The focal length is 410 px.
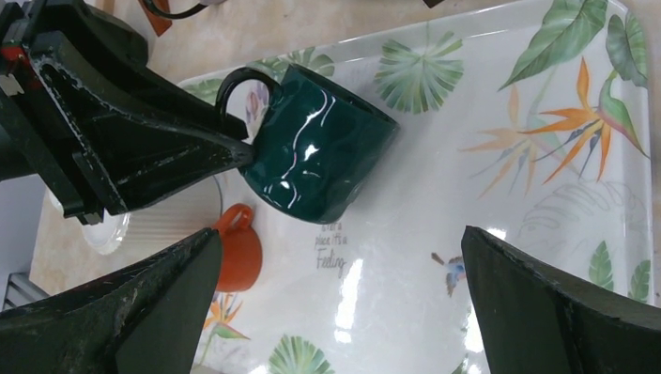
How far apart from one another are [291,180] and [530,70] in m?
0.172

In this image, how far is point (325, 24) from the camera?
0.365 metres

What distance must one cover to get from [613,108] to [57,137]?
11.84 inches

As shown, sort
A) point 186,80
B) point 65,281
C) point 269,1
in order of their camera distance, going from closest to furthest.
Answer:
point 269,1 → point 186,80 → point 65,281

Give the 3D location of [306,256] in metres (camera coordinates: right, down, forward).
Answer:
(-0.020, 0.058, 0.345)

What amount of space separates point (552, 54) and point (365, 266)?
196 mm

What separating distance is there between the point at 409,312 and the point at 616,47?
0.215m

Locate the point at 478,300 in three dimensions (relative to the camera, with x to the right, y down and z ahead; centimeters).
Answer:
(4.9, 3.7, 13.1)

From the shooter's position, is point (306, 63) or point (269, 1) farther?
point (269, 1)

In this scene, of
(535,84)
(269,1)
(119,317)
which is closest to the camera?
(119,317)

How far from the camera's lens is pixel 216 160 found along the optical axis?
250 millimetres

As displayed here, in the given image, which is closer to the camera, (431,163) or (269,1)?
(431,163)

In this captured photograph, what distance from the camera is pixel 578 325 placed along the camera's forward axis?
7.4 centimetres

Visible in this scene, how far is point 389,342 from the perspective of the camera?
0.296 metres

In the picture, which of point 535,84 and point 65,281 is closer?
point 535,84

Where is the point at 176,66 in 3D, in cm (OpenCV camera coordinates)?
(-18.2, -14.4, 49.0)

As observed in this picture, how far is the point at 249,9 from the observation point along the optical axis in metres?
0.426

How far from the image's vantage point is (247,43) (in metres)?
0.423

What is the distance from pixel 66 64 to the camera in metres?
0.175

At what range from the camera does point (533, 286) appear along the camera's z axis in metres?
0.092

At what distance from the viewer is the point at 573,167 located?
238 millimetres

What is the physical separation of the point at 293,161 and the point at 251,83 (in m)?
0.185
